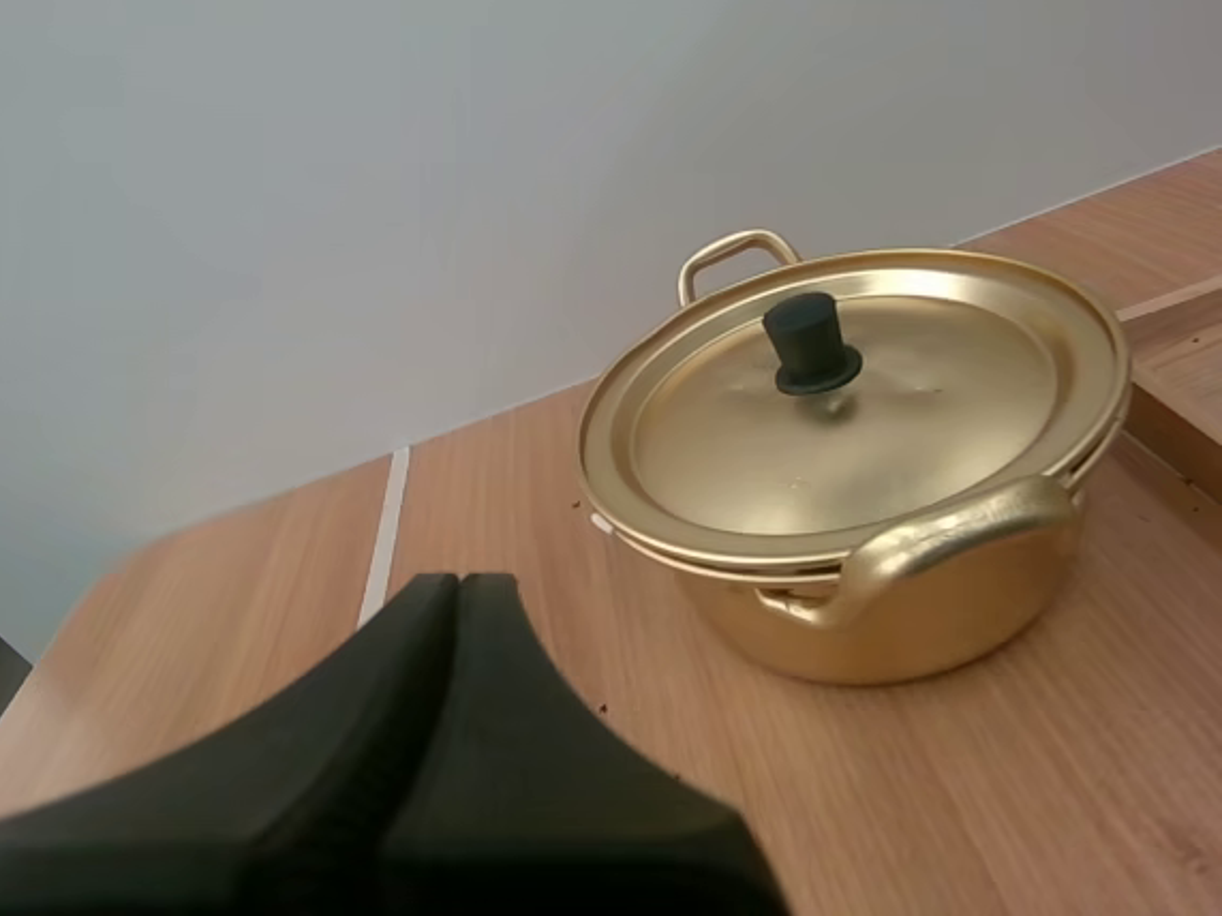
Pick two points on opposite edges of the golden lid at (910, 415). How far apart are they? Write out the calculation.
True size: about 16.9 cm
Edges: (595, 387), (1107, 433)
Size in pixels = sqrt((1107 - 595)^2 + (433 - 387)^2) = 514 px
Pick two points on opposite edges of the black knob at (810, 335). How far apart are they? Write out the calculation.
True size: about 3.1 cm
Edges: (801, 294), (823, 390)
Size in pixels = sqrt((823 - 801)^2 + (390 - 294)^2) = 98 px
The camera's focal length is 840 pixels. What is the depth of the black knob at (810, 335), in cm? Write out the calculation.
Depth = focal length * true size / size in pixels = 840 * 3.1 / 98 = 26.6 cm
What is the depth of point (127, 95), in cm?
40.2
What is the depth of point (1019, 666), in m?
0.244
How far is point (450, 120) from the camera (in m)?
0.418
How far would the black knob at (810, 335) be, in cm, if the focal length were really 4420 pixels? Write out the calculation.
Depth = focal length * true size / size in pixels = 4420 * 3.1 / 98 = 139.8 cm
